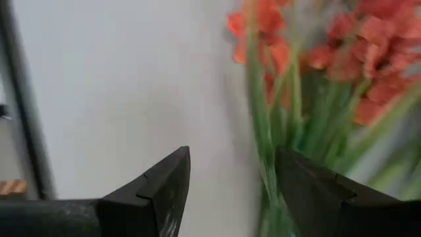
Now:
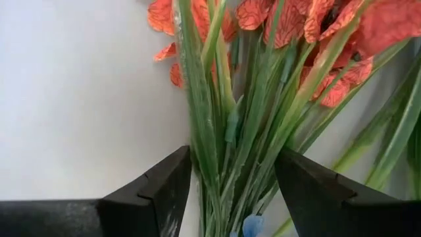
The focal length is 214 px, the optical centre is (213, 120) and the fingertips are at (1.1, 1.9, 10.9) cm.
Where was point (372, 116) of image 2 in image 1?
[402, 145]
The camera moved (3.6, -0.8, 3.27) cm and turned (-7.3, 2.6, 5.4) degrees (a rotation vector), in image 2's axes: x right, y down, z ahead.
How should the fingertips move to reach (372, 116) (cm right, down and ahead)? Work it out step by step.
Same point in image 1: (402, 145)
Lens distortion: small, but the parallax is too slight for a reliable depth
Depth by eye ≈ 9.7 cm
Right of the camera = (x - centre x) · depth / focal length = (372 - 213) · 9.7 / 214 = 7.2 cm
Down from the camera = (y - centre y) · depth / focal length = (116 - 120) · 9.7 / 214 = -0.2 cm
Offset = (right, down, depth) - fingertips = (7.2, -0.2, 9.7) - (1.1, 1.9, 10.9) = (6.1, -2.1, -1.2) cm
Would closing now pinch that exact spot? no
